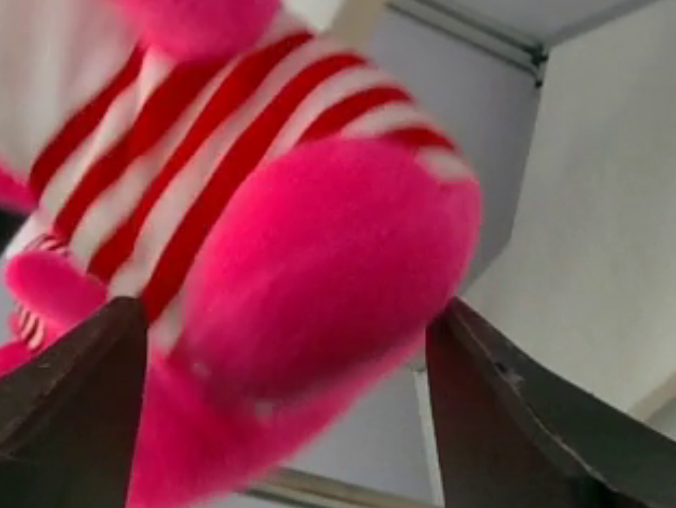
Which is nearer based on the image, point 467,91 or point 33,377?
point 33,377

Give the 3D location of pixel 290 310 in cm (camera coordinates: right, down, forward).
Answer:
(-0.7, 0.8, 12.7)

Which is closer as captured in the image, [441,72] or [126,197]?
[126,197]

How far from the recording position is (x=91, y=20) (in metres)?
0.145

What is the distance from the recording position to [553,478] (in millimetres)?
81

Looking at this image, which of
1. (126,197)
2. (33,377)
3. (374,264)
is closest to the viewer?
(33,377)

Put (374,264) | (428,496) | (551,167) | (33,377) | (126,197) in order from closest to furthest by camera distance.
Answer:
(33,377) → (374,264) → (126,197) → (551,167) → (428,496)

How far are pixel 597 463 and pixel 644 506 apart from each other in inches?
0.58

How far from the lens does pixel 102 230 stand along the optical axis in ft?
0.492

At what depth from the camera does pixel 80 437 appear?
0.342 ft

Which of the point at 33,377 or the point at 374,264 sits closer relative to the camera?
the point at 33,377

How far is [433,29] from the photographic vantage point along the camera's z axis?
87.5cm

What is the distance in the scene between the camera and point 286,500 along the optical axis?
0.586m

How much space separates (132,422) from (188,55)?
0.203 feet

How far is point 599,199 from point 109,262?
20.01 inches

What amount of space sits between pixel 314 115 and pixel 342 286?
0.031 meters

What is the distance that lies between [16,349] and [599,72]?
551mm

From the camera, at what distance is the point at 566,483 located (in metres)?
0.077

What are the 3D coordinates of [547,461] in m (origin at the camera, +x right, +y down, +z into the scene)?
(0.020, 0.020, 0.083)

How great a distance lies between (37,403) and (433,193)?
0.065m

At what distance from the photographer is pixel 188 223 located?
14.2 centimetres

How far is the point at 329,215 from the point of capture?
4.96 inches

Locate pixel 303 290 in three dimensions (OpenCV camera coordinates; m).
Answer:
(-0.005, 0.005, 0.127)
